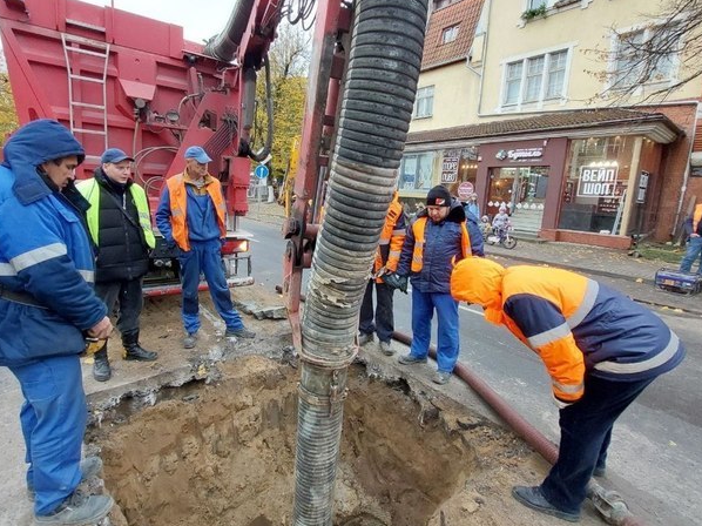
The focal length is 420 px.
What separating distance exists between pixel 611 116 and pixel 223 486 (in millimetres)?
13210

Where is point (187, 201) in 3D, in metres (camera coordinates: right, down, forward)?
(-1.52, -0.58, 3.78)

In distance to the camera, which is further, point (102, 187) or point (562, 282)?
point (102, 187)

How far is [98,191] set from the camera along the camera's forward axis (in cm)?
321

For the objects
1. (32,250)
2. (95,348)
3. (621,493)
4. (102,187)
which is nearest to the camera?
(32,250)

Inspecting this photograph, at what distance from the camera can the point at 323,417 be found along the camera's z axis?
2.21 m

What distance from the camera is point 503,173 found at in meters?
14.7

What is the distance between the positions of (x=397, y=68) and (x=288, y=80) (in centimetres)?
2012

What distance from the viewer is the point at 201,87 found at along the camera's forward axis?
15.7 feet

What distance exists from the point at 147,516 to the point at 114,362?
1294 mm

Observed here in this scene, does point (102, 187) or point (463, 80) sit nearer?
point (102, 187)

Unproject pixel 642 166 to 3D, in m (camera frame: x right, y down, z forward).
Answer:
(8.21, -2.75, 11.92)

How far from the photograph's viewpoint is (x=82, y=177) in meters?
4.30

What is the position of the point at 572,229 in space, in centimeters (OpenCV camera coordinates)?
(677, -105, 1297)

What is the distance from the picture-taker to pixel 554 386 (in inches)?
87.0

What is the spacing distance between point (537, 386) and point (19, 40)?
6.01 m

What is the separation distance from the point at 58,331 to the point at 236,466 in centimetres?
214

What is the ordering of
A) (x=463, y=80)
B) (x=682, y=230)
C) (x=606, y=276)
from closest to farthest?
1. (x=606, y=276)
2. (x=682, y=230)
3. (x=463, y=80)

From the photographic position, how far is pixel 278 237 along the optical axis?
12636 millimetres

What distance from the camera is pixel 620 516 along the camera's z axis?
2.25 m

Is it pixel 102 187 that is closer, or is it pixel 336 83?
pixel 336 83

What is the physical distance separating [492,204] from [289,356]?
43.1 ft

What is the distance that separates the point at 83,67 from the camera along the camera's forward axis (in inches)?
167
